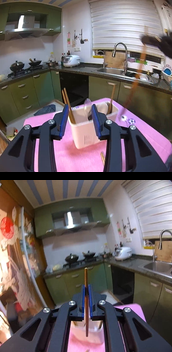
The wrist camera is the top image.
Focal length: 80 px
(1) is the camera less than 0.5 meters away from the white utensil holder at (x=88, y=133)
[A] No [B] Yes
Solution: [B] Yes
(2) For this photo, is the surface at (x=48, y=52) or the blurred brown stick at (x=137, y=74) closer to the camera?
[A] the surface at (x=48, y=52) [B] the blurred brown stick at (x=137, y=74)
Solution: [B] the blurred brown stick at (x=137, y=74)
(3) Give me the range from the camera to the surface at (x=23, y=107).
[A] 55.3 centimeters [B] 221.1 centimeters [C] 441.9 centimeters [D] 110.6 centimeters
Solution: [D] 110.6 centimeters
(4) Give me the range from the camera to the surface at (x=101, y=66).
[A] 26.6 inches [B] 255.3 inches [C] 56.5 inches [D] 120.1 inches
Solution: [C] 56.5 inches
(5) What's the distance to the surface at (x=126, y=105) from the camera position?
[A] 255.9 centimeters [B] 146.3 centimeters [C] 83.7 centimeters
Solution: [C] 83.7 centimeters
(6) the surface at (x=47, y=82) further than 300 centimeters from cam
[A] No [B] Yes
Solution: [A] No
